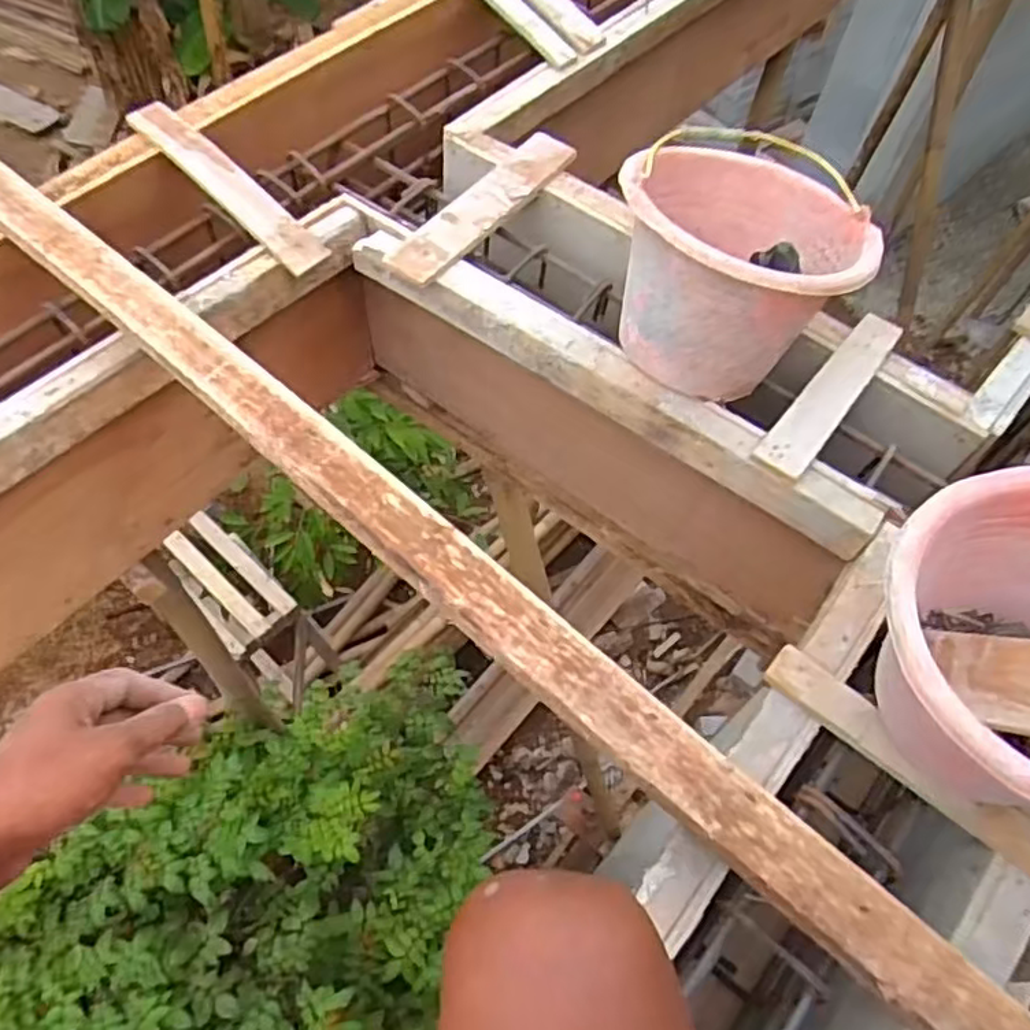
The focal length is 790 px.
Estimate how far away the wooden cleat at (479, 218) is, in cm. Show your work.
Edges: (402, 276), (561, 141)
Actual size ≈ 28.1 cm
Apparent size = √((561 − 402)² + (276 − 141)²) = 209 px
Distance from the camera = focal length × actual size ÷ apparent size = 790 × 28.1 ÷ 209 = 106.2 cm
